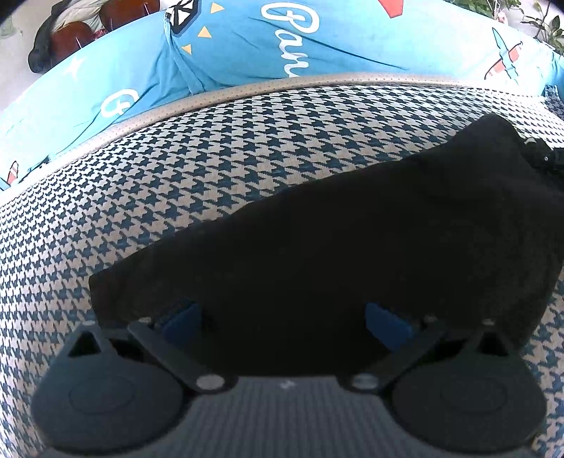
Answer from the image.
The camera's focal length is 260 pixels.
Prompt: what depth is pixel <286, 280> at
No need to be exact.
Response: 16 centimeters

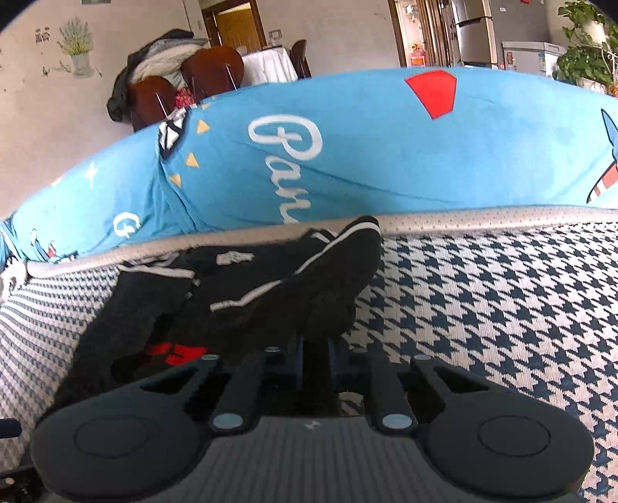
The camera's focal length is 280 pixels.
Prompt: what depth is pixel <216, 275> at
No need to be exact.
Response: 29 centimeters

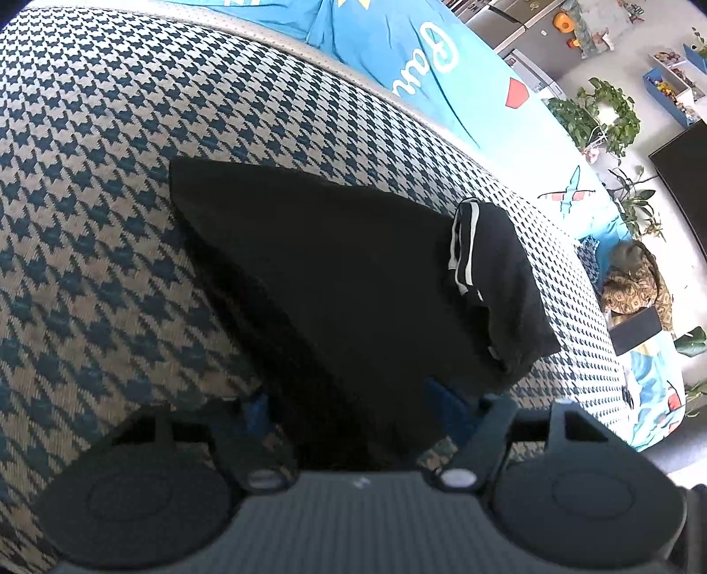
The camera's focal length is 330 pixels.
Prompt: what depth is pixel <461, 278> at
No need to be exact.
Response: 27 centimeters

